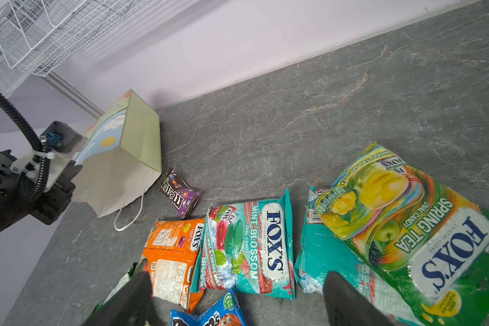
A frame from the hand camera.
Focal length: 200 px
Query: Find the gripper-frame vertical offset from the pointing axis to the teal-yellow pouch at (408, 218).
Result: 4.2 centimetres down
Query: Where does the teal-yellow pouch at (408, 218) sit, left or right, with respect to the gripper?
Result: right
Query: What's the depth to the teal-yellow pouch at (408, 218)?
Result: 19.9 centimetres
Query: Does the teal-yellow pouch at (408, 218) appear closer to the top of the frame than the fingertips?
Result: yes
